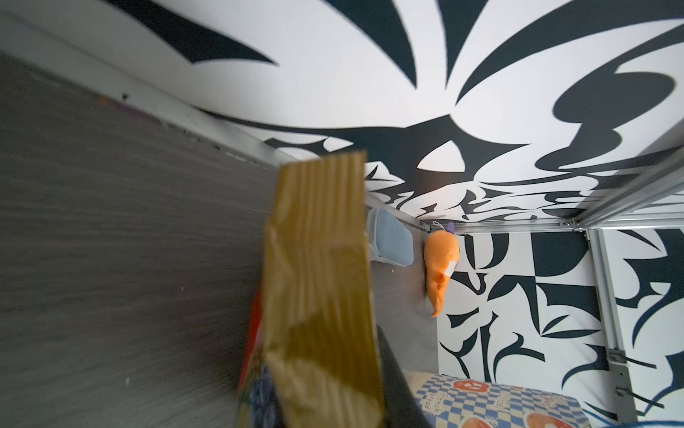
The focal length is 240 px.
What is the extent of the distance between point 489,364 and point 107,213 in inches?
39.59

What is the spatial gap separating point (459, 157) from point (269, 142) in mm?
254

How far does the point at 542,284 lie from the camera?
752 millimetres

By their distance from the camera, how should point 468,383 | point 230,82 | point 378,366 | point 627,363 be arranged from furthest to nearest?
point 627,363, point 468,383, point 230,82, point 378,366

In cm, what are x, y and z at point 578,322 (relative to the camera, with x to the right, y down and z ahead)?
(66.8, 31.5, 69.4)

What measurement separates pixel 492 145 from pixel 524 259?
0.673 metres

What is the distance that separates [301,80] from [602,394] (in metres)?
1.027

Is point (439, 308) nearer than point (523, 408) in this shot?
No

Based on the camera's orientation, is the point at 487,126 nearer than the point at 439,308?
Yes

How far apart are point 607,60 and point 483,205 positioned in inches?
18.59

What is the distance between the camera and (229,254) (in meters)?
0.207

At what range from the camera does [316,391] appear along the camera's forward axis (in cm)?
6.8

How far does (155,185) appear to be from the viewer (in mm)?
167

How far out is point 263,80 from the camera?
0.625 ft

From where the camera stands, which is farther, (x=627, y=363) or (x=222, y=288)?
(x=627, y=363)

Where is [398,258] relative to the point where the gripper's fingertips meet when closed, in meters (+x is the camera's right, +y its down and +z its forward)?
(0.095, 0.040, 0.356)

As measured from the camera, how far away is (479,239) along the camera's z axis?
0.867 meters

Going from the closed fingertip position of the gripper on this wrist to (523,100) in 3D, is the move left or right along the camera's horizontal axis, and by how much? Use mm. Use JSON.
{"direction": "right", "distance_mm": 158}

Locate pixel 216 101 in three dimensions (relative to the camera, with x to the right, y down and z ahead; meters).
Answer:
(-0.118, -0.088, 0.212)

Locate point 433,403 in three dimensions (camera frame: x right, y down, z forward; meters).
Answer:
(0.106, 0.232, 0.300)

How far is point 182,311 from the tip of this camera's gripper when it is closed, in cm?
14.4

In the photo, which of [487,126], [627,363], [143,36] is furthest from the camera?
[627,363]

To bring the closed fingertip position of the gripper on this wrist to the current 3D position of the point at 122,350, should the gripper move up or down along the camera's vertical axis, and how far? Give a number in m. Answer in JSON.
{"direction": "down", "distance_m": 0.031}

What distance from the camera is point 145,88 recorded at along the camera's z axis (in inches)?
7.21

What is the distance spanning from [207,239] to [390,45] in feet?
0.633

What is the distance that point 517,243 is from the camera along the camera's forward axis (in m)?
0.805

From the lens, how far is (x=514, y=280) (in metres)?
0.791
